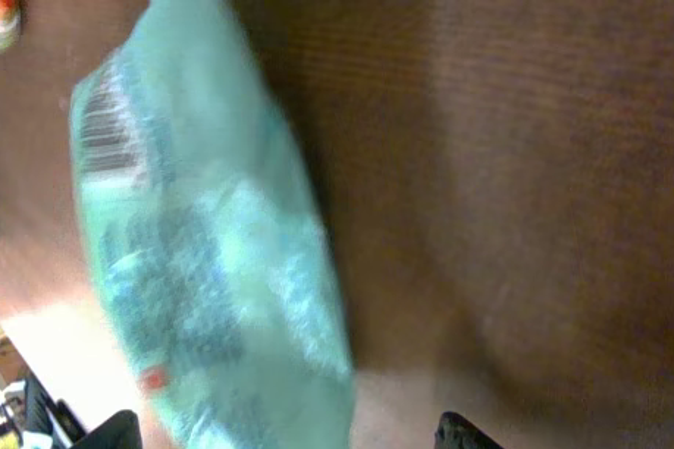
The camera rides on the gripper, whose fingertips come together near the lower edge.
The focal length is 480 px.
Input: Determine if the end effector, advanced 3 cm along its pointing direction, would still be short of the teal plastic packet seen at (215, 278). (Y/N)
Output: N.
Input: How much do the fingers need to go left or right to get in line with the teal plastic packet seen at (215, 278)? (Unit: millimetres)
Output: Left: 13 mm.
